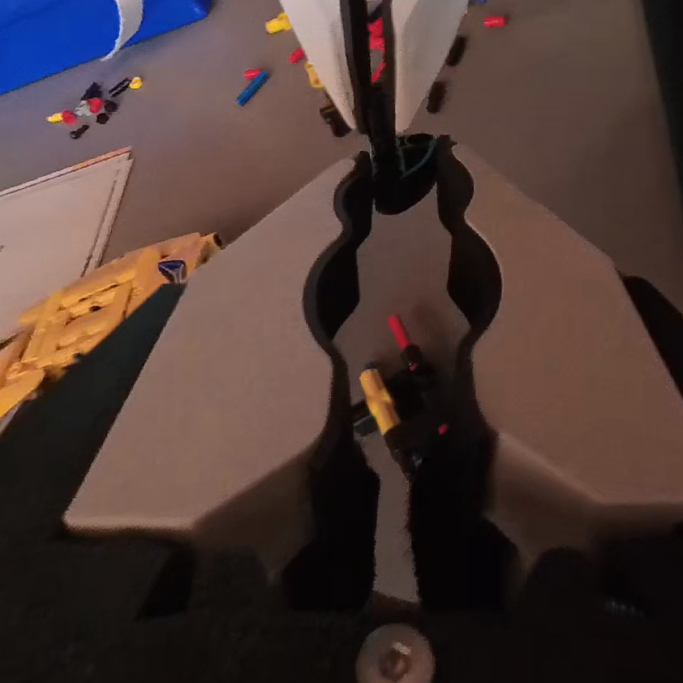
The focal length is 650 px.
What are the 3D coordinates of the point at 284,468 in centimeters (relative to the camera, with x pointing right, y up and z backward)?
(-0.5, -1.2, -7.3)

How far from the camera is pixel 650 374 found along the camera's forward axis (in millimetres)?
78

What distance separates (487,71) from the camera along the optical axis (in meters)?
0.281

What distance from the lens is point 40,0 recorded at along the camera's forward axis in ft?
1.374

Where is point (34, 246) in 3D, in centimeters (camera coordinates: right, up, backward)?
(-17.7, 6.0, -40.1)

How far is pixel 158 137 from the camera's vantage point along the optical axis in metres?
0.390

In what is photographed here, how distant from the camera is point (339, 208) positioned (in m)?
0.109

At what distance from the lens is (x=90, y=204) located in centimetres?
39.2

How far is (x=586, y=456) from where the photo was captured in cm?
7.1

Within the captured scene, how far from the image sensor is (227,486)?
2.85 inches

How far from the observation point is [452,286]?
116 mm

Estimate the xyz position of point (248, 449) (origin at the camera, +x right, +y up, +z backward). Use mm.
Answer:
(-9, -11, -75)
